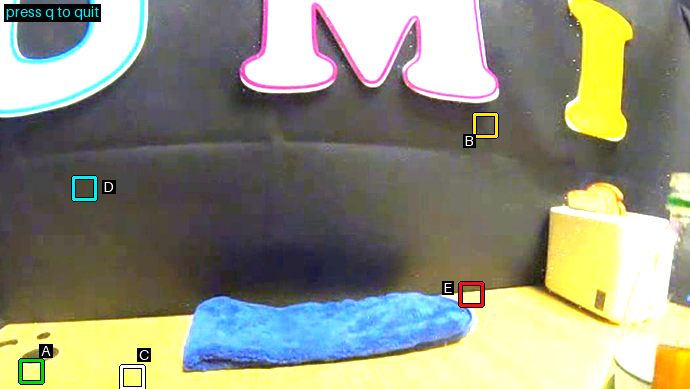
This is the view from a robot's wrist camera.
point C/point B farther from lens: point B
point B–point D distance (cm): 55
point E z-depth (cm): 62
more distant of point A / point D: point D
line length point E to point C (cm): 50
